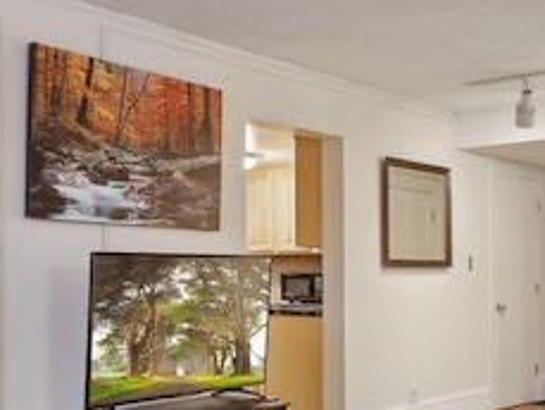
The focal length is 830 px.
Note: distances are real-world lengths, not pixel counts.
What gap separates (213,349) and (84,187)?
1024 mm

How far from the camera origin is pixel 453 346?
6.74 m

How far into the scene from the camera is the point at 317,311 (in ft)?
19.6

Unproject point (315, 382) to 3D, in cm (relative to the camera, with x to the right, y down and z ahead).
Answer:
(30, 126, 580)

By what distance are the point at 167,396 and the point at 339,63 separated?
95.9 inches

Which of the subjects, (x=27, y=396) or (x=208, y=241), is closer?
(x=27, y=396)

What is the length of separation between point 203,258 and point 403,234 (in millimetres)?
2511

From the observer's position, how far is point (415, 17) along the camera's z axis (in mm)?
4438

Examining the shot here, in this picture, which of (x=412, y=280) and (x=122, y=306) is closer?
(x=122, y=306)

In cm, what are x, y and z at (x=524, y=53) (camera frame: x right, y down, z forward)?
(151, -89, 517)

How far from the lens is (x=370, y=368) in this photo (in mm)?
5820

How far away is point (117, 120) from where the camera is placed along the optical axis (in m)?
4.21

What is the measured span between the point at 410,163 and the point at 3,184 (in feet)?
11.4

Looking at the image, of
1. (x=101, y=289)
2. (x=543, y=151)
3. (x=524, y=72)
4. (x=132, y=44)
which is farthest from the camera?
(x=543, y=151)

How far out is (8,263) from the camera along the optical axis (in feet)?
12.3

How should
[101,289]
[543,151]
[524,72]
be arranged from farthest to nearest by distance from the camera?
[543,151] → [524,72] → [101,289]

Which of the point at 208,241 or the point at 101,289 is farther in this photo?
the point at 208,241

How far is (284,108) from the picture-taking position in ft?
17.5

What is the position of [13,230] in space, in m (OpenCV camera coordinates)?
(-1.18, 0.12, 3.77)

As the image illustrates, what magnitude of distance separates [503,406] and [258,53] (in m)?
4.15

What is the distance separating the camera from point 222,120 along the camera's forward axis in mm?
4831

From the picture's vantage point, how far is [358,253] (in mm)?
5803

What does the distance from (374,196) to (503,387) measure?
2544mm
